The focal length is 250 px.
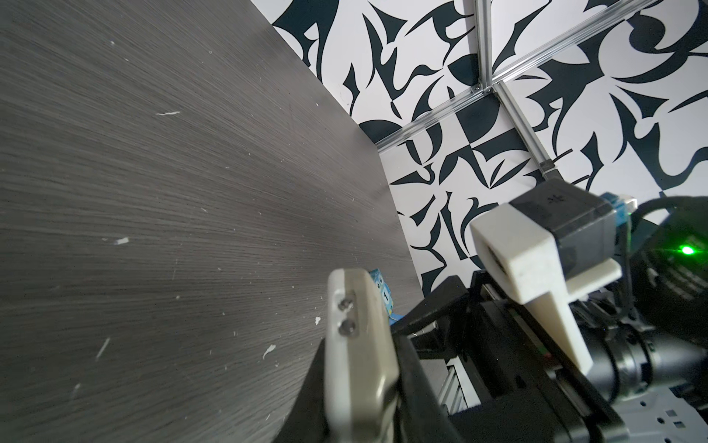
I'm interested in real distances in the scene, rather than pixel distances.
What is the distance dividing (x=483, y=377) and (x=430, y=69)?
2.515 ft

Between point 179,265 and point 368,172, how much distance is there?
22.06 inches

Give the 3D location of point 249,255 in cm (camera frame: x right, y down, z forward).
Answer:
(-10.8, 3.9, 23.7)

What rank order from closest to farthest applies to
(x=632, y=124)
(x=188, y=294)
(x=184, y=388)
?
(x=184, y=388)
(x=188, y=294)
(x=632, y=124)

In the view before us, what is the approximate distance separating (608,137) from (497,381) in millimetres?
827

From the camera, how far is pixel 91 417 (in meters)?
0.121

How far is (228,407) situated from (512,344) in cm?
19.1

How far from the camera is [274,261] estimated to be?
263 mm

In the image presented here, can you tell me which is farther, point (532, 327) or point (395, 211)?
point (395, 211)

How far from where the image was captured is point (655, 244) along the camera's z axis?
134 mm

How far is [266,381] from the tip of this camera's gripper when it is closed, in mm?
159

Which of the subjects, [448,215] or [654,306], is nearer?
[654,306]

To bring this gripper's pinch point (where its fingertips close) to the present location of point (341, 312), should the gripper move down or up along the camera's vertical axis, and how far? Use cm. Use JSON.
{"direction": "up", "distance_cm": 2.3}

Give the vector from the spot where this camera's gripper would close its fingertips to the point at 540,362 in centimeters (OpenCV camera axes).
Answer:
(9.1, 2.1, 3.2)

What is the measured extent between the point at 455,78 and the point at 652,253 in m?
0.792

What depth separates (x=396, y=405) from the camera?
2.56 inches

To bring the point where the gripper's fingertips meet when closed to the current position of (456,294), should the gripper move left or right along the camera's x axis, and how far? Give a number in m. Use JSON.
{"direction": "right", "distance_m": 0.065}

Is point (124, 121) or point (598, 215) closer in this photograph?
point (598, 215)

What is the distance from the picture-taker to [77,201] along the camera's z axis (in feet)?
0.475

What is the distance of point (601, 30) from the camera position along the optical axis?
0.730m

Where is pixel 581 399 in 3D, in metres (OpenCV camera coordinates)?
(0.103, 0.083, 0.117)

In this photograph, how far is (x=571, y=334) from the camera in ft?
0.382

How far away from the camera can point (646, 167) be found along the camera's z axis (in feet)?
2.041

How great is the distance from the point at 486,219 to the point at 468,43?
763 mm

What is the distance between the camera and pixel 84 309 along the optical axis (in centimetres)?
13.2

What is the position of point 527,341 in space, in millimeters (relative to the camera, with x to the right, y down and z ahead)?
(90, 66, 135)

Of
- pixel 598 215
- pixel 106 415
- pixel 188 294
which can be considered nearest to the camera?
pixel 598 215
